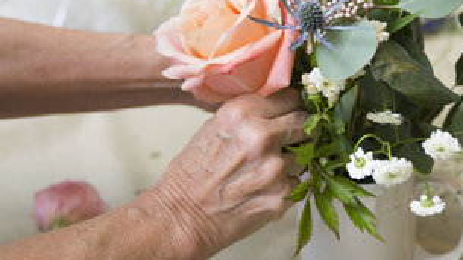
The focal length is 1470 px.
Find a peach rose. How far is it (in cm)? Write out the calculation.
Pixel: (228, 41)
Endpoints: (163, 55), (292, 32)
Span in pixels = sqrt((292 - 163)^2 + (55 - 32)^2) = 131 px
Physical span ≈ 8.2 cm
Distance = focal length * physical span / span in pixels = 1470 * 8.2 / 131 = 92.0 cm
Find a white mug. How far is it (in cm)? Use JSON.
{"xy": [372, 256], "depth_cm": 98.7}
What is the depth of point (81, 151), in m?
1.21
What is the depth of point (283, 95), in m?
0.96
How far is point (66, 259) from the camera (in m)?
0.91
